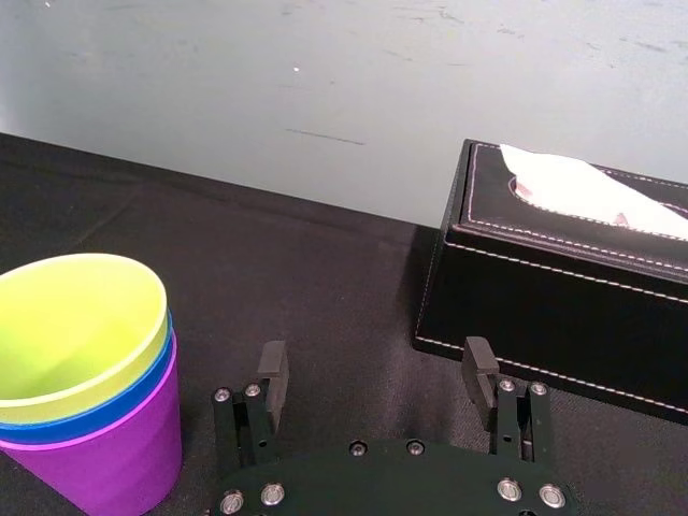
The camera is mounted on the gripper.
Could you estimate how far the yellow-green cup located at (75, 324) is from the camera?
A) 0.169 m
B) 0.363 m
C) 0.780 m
A
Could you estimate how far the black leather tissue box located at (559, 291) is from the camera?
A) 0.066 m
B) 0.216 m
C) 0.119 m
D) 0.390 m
B
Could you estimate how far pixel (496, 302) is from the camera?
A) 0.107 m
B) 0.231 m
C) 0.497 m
B
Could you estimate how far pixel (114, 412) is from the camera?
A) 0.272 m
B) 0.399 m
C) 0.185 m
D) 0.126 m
D
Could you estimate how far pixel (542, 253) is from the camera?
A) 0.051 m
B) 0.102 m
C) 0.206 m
C
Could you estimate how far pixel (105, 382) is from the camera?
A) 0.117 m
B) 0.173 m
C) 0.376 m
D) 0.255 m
A
